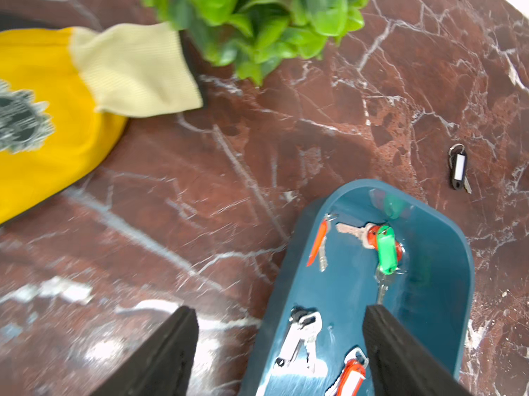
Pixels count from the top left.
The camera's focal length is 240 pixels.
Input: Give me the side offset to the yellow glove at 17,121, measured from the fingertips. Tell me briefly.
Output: Should be 16.9 centimetres to the left.
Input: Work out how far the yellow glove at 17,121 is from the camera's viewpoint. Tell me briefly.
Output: 15.2 centimetres from the camera.
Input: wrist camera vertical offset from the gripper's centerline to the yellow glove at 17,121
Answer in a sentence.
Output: Offset is 5.4 centimetres up.
